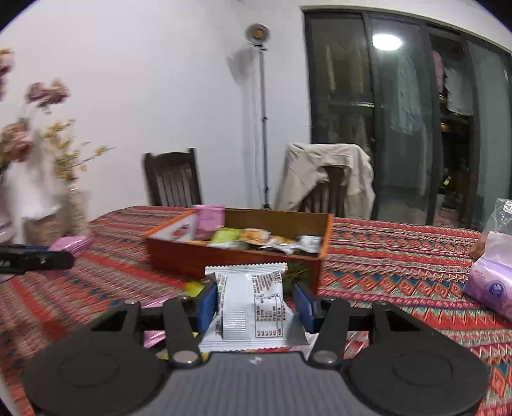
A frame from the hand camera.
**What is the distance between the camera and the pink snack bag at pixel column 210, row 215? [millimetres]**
565 mm

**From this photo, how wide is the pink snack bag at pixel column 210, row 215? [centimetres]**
6.4 cm

